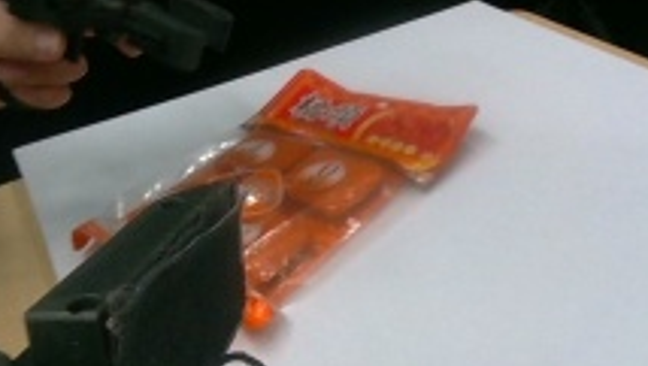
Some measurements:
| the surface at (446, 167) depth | 48 cm |
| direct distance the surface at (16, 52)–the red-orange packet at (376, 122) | 25 cm |
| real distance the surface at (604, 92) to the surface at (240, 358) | 37 cm |
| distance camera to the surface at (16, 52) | 42 cm |
